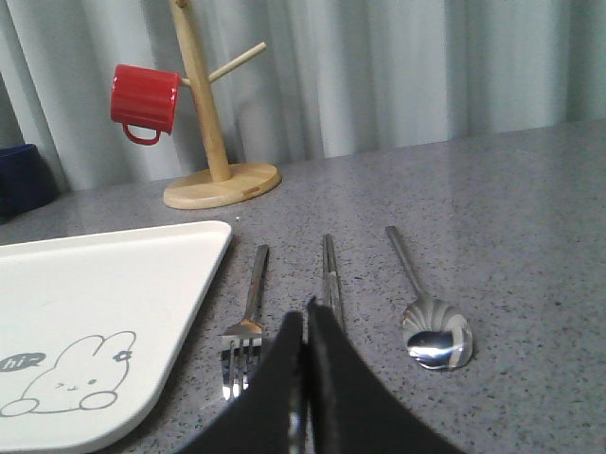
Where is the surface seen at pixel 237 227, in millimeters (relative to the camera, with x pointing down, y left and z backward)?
(11, 63, -468)

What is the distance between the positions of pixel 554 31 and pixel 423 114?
184mm

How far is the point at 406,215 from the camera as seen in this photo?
432 mm

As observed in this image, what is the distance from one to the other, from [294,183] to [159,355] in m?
0.32

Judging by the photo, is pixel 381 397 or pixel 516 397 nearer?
pixel 381 397

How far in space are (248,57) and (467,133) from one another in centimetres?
32.1

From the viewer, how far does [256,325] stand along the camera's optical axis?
279mm

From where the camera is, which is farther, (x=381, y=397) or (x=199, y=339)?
(x=199, y=339)

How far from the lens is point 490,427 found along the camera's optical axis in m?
0.20

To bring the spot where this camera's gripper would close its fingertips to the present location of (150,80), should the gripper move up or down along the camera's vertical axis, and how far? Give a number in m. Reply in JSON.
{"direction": "up", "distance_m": 0.177}

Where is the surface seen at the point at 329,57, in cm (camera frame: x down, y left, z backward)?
(-20.7, -3.8, -60.8)

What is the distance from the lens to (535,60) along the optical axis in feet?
2.00

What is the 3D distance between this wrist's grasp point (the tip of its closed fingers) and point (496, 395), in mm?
147

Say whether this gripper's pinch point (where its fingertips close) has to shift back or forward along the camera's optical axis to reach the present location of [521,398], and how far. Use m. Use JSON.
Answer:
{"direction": "forward", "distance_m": 0.101}

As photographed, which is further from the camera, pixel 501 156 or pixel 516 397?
pixel 501 156

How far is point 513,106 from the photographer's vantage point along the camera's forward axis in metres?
0.64

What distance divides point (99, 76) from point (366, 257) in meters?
0.50

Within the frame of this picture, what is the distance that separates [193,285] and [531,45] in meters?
0.52

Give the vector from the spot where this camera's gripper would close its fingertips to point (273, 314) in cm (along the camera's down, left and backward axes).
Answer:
(3.4, 2.1, -19.5)

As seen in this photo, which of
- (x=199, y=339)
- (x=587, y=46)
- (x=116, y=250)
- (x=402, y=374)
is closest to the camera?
(x=402, y=374)

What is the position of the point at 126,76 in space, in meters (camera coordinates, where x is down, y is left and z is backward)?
(-0.149, 0.185, -0.500)

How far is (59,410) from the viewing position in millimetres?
255

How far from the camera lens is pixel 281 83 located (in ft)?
2.11

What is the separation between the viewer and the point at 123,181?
2.325 feet

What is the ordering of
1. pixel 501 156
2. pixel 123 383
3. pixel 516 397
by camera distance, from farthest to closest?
1. pixel 501 156
2. pixel 123 383
3. pixel 516 397

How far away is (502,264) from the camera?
32.8 cm

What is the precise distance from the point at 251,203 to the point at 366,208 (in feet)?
0.45
